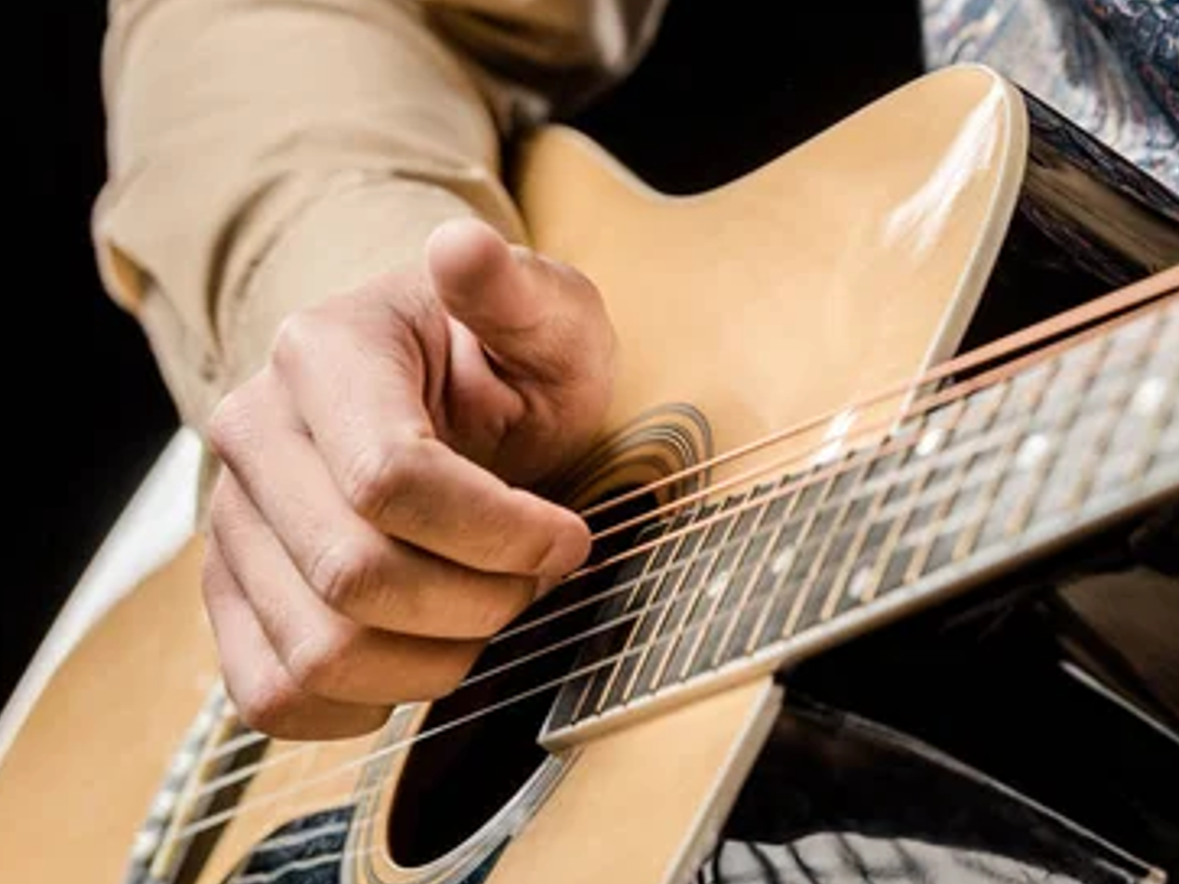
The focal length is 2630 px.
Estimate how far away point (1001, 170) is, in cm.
68.5
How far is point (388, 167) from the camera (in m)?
0.909
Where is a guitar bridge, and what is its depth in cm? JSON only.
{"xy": [167, 859], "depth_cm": 79.6}
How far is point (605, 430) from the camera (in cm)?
78.5
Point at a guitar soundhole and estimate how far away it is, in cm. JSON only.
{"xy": [508, 703], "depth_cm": 73.4}
